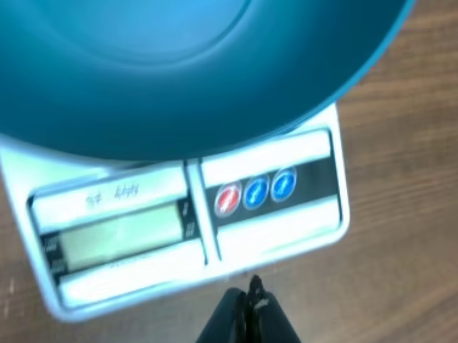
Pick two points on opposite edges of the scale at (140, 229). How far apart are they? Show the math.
Real size ≈ 15.2 cm
Edge pixels: (20, 230), (348, 199)
Apparent size = √((348 - 20)² + (230 - 199)²) = 329 px
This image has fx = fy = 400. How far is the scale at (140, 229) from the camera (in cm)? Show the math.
Depth = focal length · real size / apparent size = 400 · 15.2 / 329 = 18.5 cm
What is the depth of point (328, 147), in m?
0.197
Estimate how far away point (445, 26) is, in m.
0.234
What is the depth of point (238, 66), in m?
0.152
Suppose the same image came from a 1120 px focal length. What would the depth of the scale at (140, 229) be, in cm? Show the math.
Depth = focal length · real size / apparent size = 1120 · 15.2 / 329 = 51.7 cm
